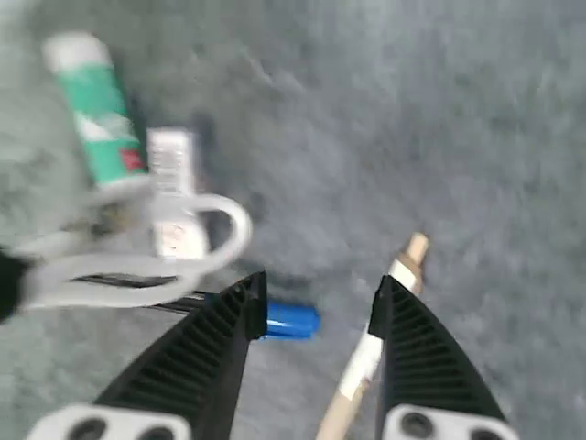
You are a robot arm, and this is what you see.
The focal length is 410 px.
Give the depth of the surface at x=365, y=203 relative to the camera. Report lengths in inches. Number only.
6.7
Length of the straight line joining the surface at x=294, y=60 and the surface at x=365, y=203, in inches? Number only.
2.5
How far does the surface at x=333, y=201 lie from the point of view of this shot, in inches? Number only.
6.8
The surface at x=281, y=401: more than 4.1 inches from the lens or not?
yes
